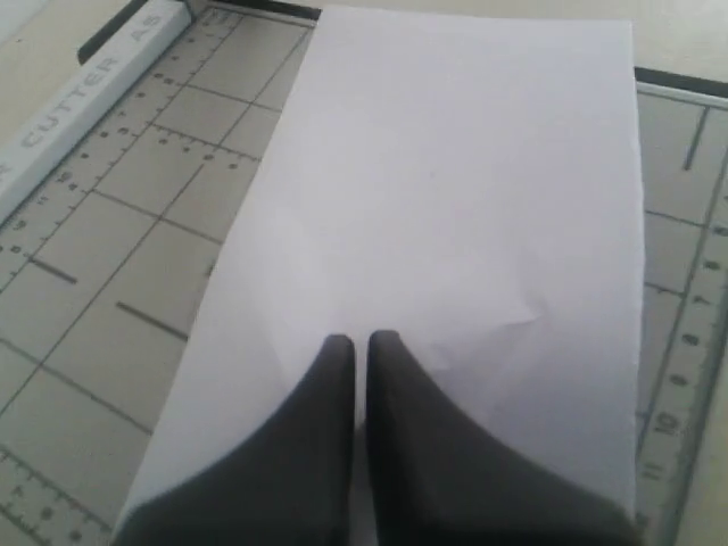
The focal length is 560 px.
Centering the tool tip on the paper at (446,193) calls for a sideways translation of 0.9 in right.
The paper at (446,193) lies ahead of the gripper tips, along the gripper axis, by 1.9 in.
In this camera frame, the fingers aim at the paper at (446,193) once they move up.
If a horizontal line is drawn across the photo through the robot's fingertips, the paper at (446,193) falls above it.
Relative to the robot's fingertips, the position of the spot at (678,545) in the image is lower.
